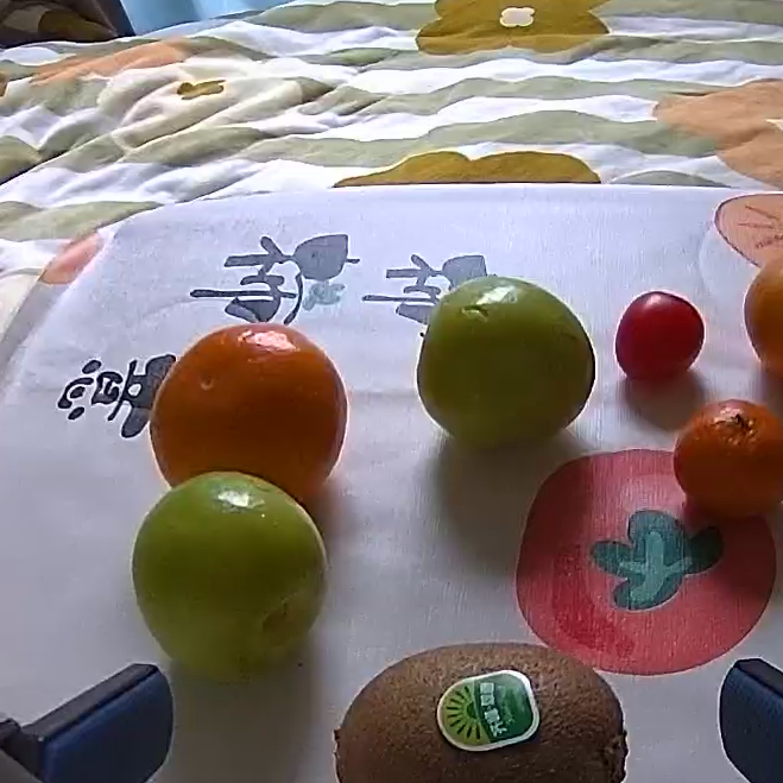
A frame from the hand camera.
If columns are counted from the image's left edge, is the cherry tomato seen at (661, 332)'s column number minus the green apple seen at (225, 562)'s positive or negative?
positive

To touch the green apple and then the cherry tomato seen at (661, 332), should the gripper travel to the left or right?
right

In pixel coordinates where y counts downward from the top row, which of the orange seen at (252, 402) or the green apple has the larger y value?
the green apple

